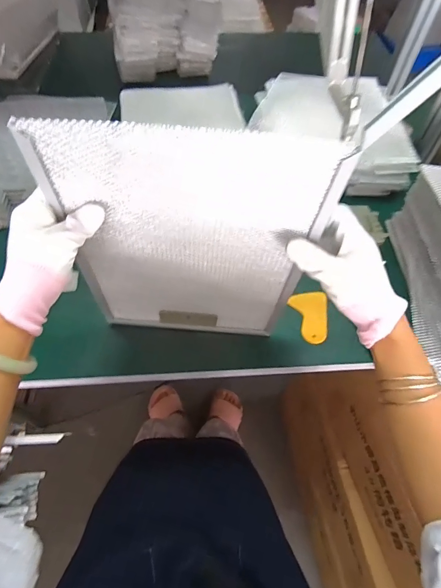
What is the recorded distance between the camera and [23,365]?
312 mm

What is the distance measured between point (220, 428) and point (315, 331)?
30.0 centimetres

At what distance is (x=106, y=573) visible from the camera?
483mm

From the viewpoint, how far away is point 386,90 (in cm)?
87.6

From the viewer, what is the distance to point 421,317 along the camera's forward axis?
1.788ft

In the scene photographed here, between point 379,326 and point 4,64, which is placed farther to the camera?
point 4,64

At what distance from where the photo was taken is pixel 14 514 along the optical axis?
0.523m

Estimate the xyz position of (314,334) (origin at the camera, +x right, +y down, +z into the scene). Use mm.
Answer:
(147, 63, 544)

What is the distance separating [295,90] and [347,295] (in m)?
0.645

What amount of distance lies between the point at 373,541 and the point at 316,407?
28.3 cm

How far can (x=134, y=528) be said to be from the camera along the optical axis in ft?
1.763

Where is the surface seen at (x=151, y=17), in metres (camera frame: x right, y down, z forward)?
(-0.177, -0.703, 0.880)

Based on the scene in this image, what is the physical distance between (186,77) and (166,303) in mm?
828

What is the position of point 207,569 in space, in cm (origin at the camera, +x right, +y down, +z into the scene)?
(-1.9, 38.8, 48.6)

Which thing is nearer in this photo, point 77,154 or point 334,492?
point 77,154

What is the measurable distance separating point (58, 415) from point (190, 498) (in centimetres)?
97.6

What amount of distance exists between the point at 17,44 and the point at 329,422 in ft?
4.142

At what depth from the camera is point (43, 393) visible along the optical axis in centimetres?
132.8

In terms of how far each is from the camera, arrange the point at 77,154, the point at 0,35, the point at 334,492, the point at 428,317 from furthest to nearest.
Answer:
the point at 0,35 > the point at 334,492 > the point at 428,317 > the point at 77,154

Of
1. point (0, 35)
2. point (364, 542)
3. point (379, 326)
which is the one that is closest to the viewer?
point (379, 326)

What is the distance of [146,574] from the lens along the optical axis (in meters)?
0.482

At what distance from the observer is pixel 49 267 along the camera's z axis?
29.7cm

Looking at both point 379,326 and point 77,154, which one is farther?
point 379,326
